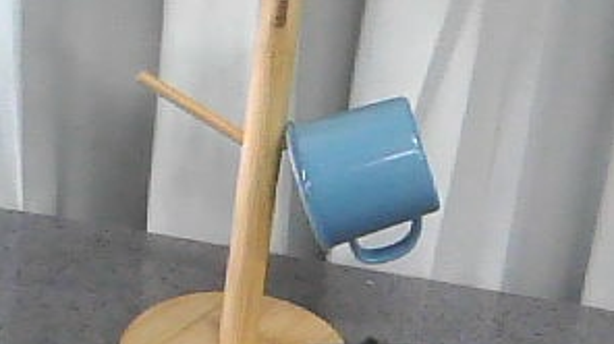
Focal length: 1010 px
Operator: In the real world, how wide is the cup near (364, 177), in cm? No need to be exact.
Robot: approximately 7 cm
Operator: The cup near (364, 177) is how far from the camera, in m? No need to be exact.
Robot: approximately 0.52 m
